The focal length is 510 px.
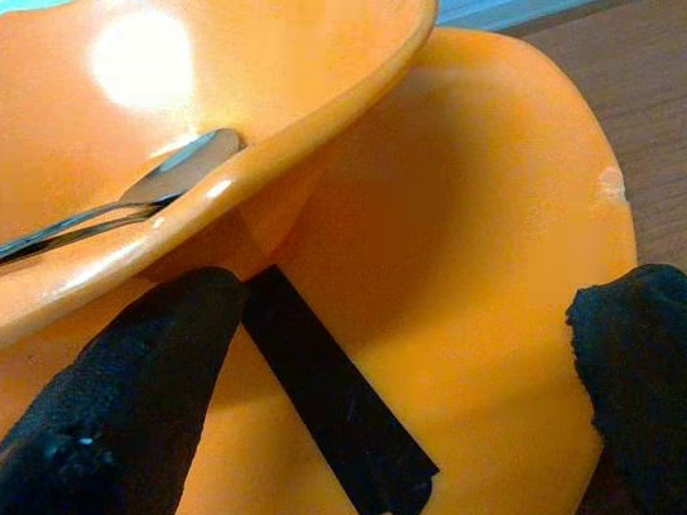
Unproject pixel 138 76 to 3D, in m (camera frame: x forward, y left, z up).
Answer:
(0.201, 0.081, 0.072)

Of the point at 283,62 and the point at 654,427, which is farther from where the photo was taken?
the point at 283,62

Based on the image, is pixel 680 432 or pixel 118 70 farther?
pixel 118 70

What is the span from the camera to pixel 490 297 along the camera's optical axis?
0.377ft

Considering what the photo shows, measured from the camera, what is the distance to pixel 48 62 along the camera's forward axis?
0.646ft

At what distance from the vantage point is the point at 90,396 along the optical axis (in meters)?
0.062

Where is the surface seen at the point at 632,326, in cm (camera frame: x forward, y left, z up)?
(7.9, -4.6, -1.1)

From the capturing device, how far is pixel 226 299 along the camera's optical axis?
0.094 m

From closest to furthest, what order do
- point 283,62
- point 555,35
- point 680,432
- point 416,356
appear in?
point 680,432
point 416,356
point 283,62
point 555,35

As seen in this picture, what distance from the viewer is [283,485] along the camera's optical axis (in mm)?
106

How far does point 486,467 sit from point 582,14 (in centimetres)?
21.6

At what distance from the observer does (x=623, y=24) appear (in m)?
0.207

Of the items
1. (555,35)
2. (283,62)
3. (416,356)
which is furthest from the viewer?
(555,35)

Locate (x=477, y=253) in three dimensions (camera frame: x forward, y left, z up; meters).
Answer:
(0.123, -0.033, 0.001)

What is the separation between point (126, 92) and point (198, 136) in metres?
0.037

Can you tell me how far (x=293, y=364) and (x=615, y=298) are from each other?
7.3cm

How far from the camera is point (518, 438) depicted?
94mm

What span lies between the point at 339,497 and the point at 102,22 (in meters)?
0.195

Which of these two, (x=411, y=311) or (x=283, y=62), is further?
(x=283, y=62)

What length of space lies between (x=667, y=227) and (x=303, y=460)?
0.109 metres

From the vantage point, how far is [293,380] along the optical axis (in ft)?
0.397

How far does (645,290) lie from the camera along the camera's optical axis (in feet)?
0.257

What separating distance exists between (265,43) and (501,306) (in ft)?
0.432
